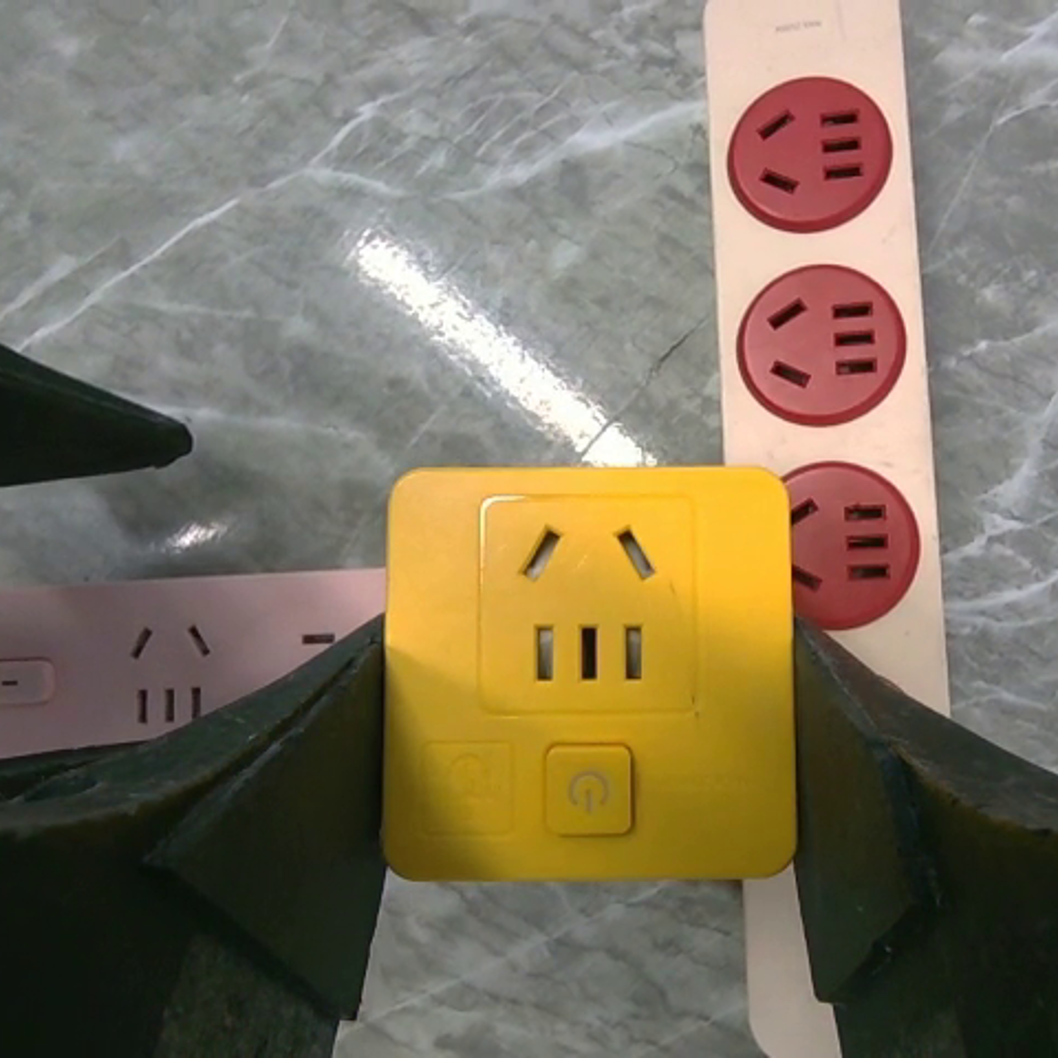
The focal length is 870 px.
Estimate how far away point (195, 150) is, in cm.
24.3
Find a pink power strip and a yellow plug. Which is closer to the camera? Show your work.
Pink power strip: pixel (29, 671), depth: about 19.5 cm
Yellow plug: pixel (589, 622), depth: about 12.2 cm
Comparison: 12.2 < 19.5
Closer: yellow plug
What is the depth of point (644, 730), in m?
0.120
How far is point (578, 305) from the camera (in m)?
0.231
